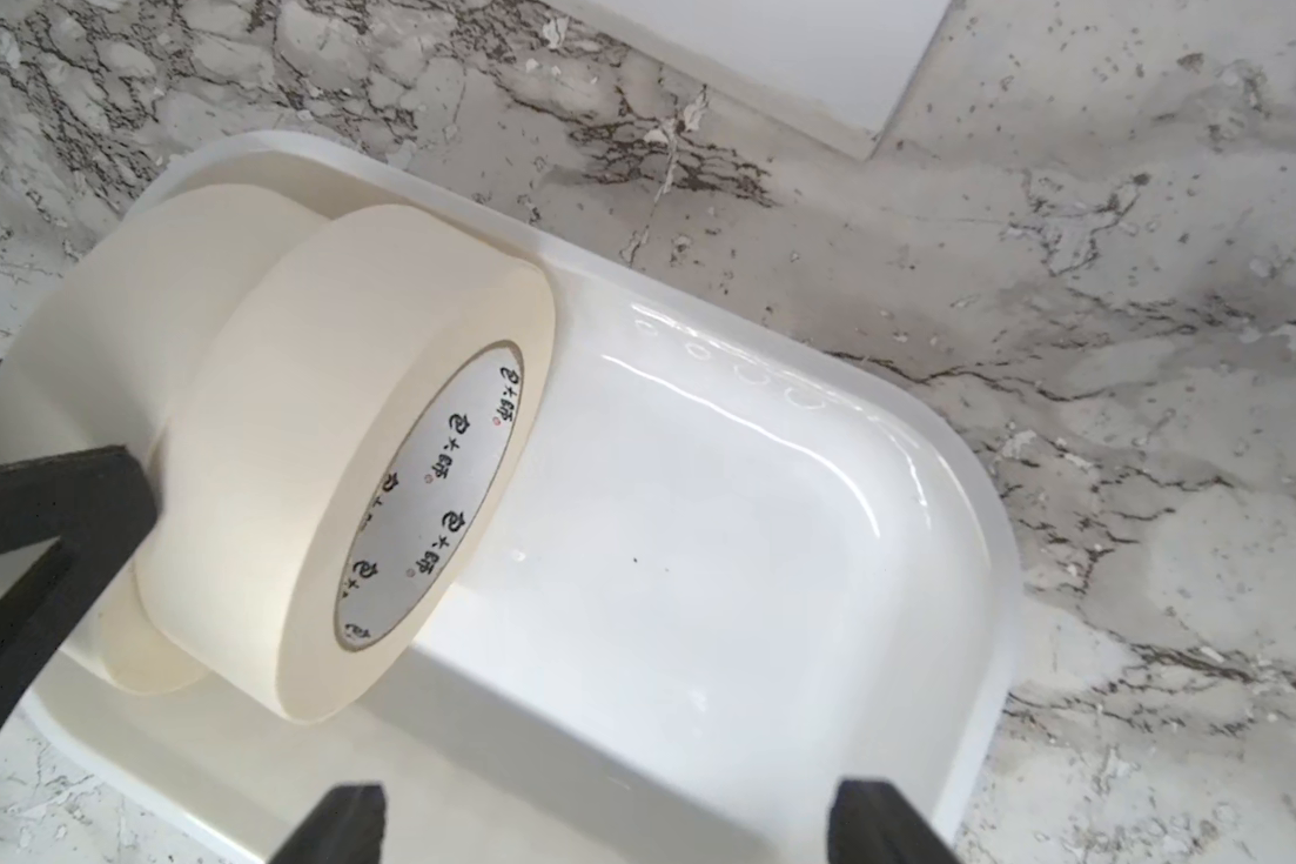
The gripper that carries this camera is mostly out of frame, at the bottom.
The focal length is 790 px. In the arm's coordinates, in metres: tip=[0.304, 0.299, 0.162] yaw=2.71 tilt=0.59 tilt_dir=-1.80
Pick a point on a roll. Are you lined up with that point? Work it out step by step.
Roll: pixel (350, 420)
Going straight down, the gripper lands at: (667, 628)
Gap right in the image ≈ -0.054 m
Gap up in the image ≈ 0.051 m
Image right, in the arm's axes = (cos(yaw), sin(yaw)) = (cos(2.71), sin(2.71)) = (-0.908, 0.418)
Image up, in the arm's axes = (-sin(yaw), cos(yaw)) = (-0.418, -0.908)
Move = gap right × image right + gap up × image up = -0.054 × (-0.908, 0.418) + 0.051 × (-0.418, -0.908) = (0.028, -0.069) m
New position = tip + move = (0.304, 0.299) + (0.028, -0.069) = (0.332, 0.230) m
Distance to move = √(0.028² + (-0.069)²) = 0.074 m
Lined up (within 0.02 m)? 0.074 ≥ 0.02, so no
